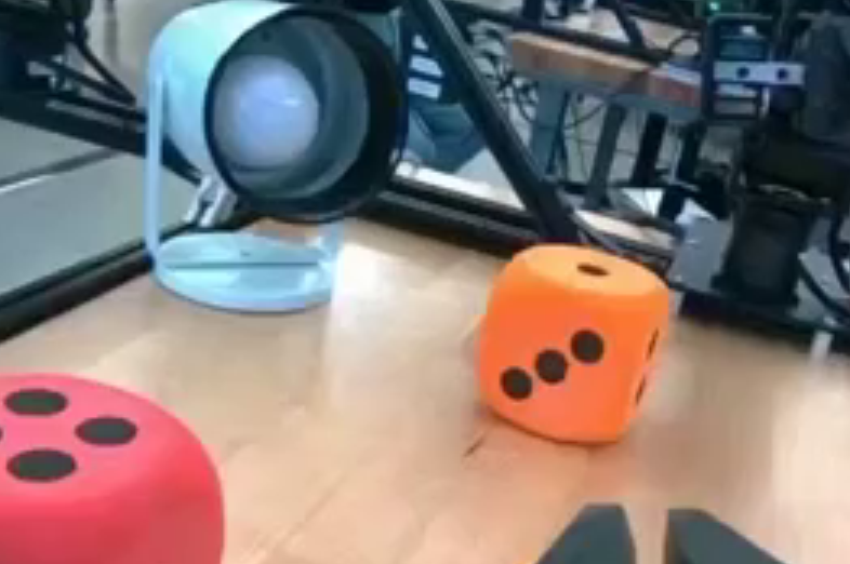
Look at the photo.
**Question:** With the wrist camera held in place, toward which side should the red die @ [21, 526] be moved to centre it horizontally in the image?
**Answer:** right

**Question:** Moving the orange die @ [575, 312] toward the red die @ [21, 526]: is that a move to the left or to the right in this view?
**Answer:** left

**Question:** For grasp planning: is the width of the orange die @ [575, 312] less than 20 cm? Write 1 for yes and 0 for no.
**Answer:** 1

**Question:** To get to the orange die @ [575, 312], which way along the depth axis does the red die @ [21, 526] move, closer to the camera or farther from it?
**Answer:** farther

